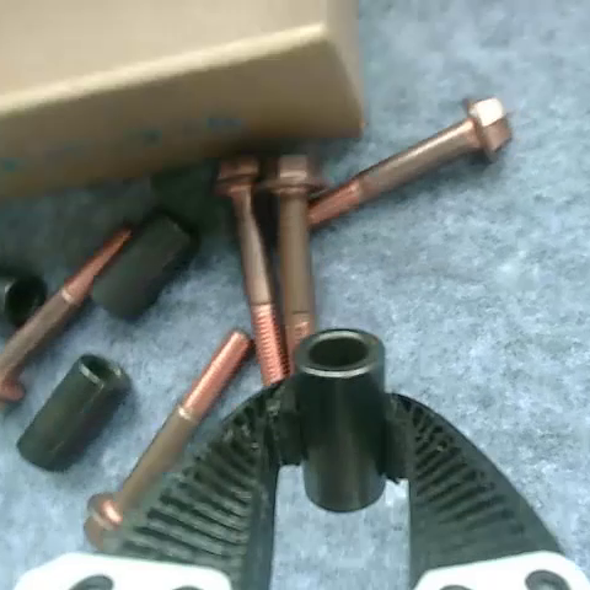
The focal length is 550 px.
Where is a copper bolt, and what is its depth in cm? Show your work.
Location: (106, 507)
Endpoints: (86, 535), (251, 341)
Apparent size = sqrt((251 - 86)**2 + (535 - 341)**2) = 255 px
Actual size ~ 7.5 cm
Depth = focal length * actual size / apparent size = 550 * 7.5 / 255 = 16.2 cm
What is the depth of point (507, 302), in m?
0.166
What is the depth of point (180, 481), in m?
0.092
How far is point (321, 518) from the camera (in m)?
0.169
